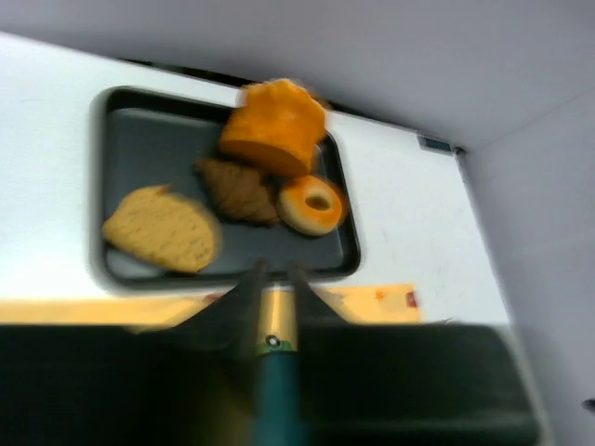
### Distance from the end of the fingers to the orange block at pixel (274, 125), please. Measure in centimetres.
28.7 cm.

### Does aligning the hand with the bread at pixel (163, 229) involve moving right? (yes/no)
No.

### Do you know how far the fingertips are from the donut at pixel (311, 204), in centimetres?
35.5 cm.

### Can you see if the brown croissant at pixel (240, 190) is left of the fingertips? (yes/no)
Yes.

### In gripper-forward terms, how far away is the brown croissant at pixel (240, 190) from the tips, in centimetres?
22.0 cm.

